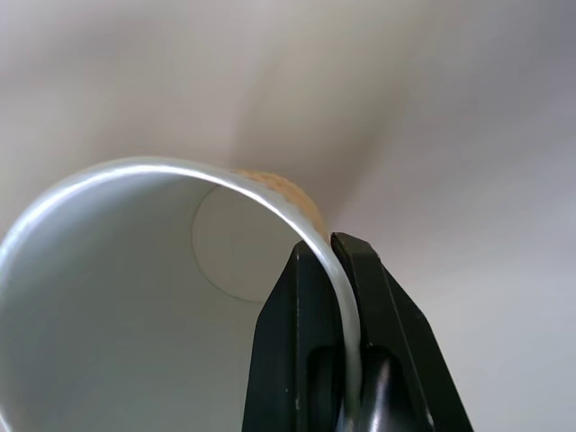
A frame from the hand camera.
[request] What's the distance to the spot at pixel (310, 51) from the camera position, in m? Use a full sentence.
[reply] The spot at pixel (310, 51) has a depth from the camera of 0.157 metres.
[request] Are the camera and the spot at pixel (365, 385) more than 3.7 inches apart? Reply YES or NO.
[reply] NO
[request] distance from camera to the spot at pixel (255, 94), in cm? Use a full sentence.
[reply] Along the camera's viewing axis, the spot at pixel (255, 94) is 16.4 centimetres out.
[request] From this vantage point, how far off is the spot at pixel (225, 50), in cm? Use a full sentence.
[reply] The distance from the camera to the spot at pixel (225, 50) is 16.2 centimetres.
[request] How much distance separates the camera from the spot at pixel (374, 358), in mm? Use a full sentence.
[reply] In camera coordinates, the spot at pixel (374, 358) has a depth of 59 millimetres.
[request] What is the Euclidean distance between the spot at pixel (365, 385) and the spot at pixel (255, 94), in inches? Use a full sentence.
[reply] The estimated distance from the spot at pixel (255, 94) to the spot at pixel (365, 385) is 5.4 inches.
